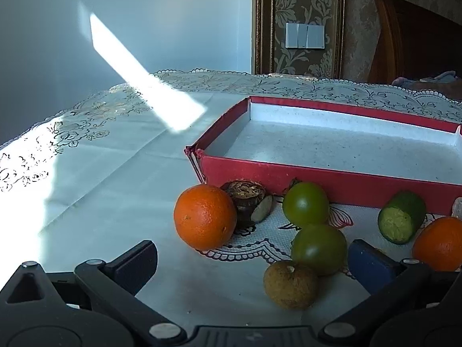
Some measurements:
Q1. Is the breadth of the orange fruit at pixel x=204, y=214 smaller than 2 centimeters? Yes or no?
A1. No

Q2. Is the small brown round fruit at pixel x=290, y=284 or the orange fruit at pixel x=204, y=214 the nearer one?
A2. small brown round fruit

